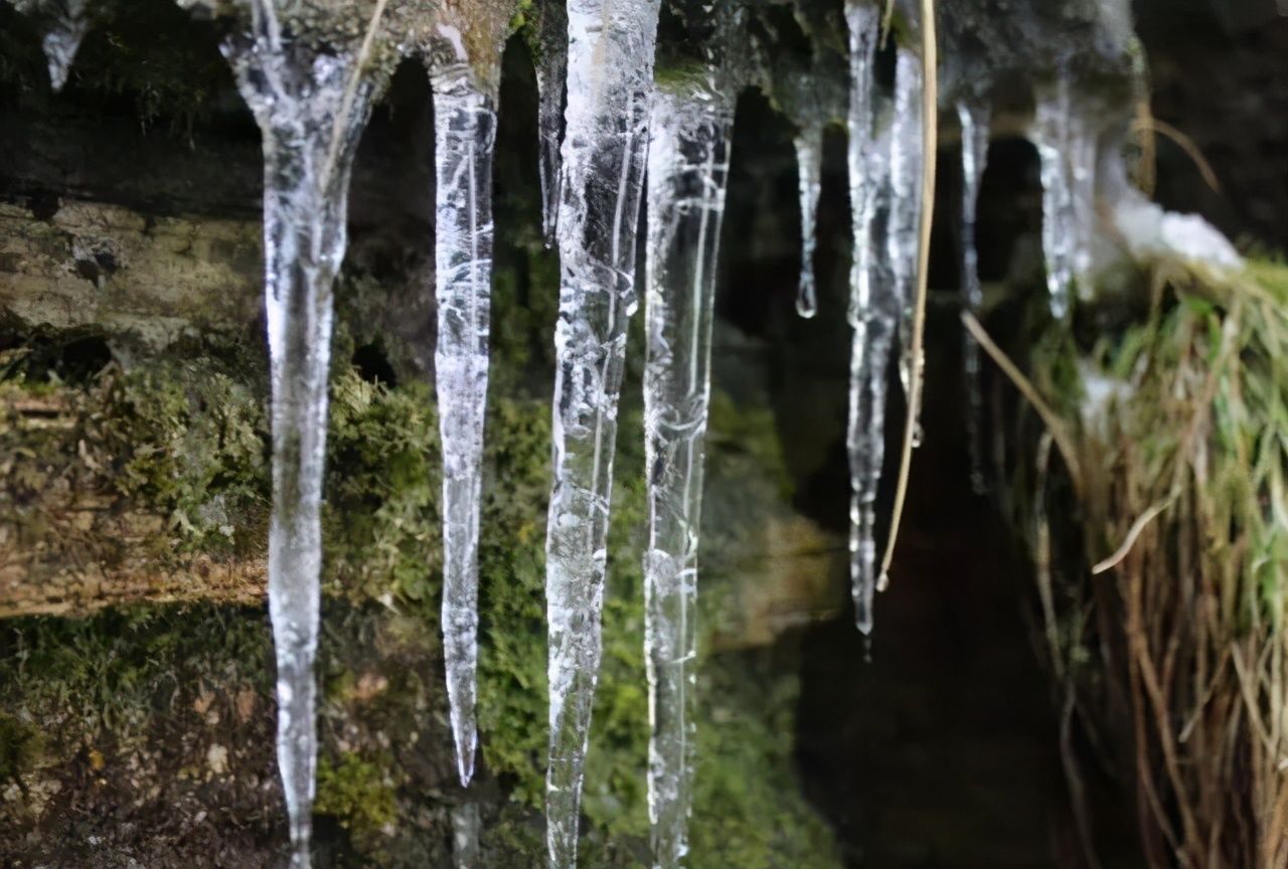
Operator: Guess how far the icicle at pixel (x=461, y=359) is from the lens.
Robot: roughly 34.6 cm
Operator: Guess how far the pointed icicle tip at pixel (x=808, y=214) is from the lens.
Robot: roughly 44.2 cm
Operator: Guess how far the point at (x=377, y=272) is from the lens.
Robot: roughly 39.2 cm
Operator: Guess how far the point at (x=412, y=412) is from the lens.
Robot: roughly 39.0 cm
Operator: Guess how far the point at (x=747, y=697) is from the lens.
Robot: roughly 49.2 cm
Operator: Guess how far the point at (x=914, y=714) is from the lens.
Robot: roughly 53.1 cm
